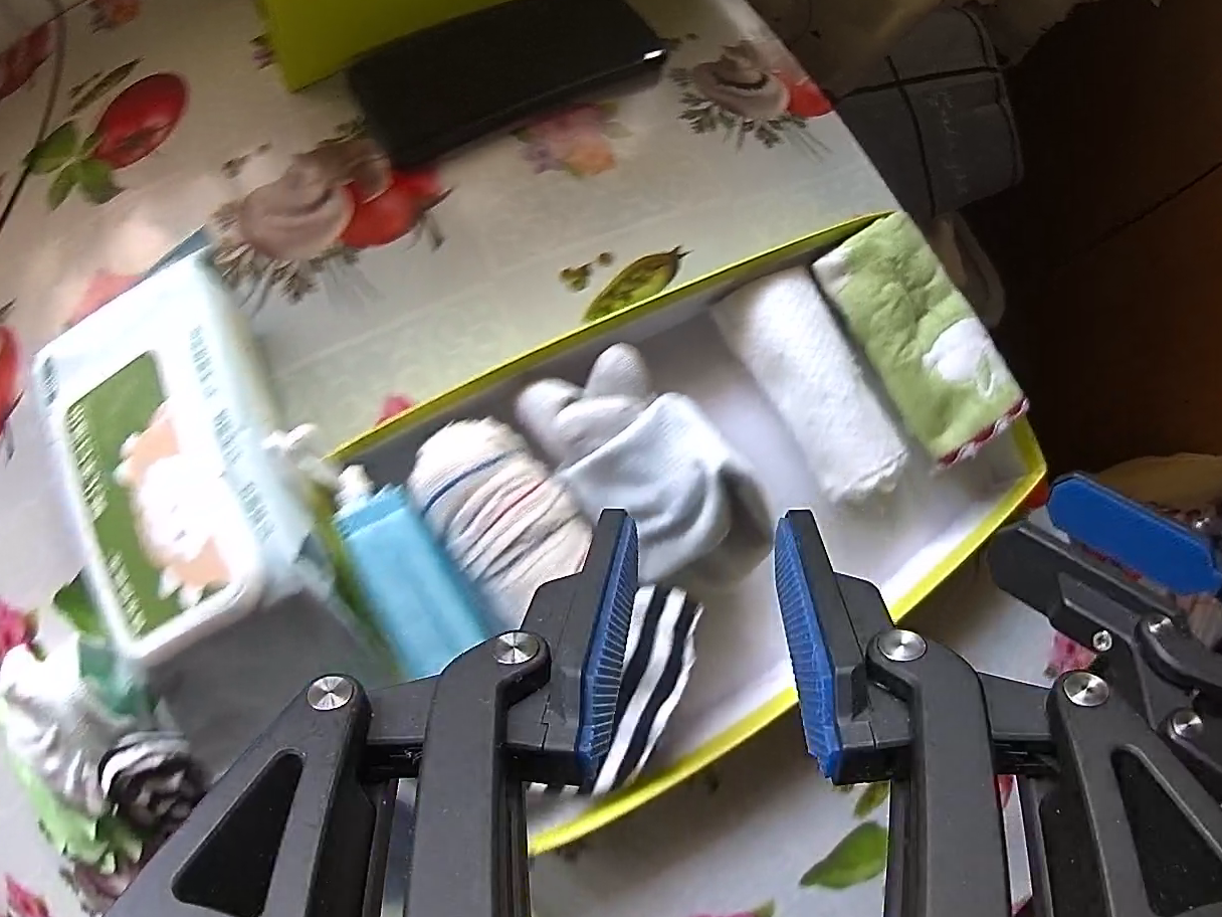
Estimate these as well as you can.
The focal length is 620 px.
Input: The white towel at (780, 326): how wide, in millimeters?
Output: About 40 mm, judging by the image.
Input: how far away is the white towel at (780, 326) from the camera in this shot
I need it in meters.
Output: Roughly 0.254 m from the viewpoint.
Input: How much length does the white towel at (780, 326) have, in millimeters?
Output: Somewhere around 102 mm.
